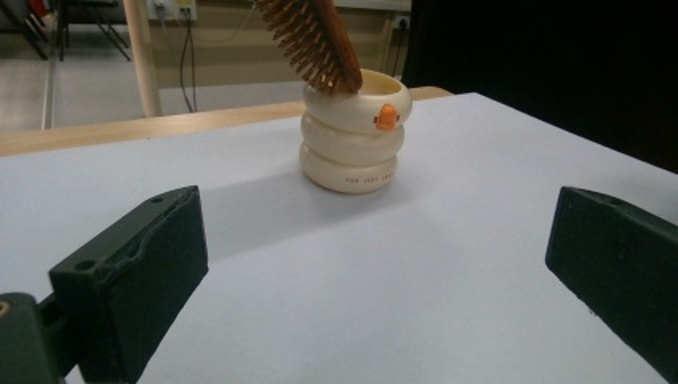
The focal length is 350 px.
Q: Who's closer to the camera, the hairbrush at 314,39 or the surface at 579,202?
A: The surface at 579,202
Q: I need the actual distance from the hairbrush at 314,39 to the surface at 139,168, not the on-screen one.
A: ~8.4 inches
Q: So how far is the surface at 378,308 from the surface at 374,344?
A: ~1.1 inches
Q: Let me know the depth of the cup at 354,143.
A: ~12.0 inches
Q: How much distance separates the camera from the surface at 374,344?
A: ~8.3 inches
Q: distance the surface at 72,184 and the cup at 354,143
A: ~9.9 inches
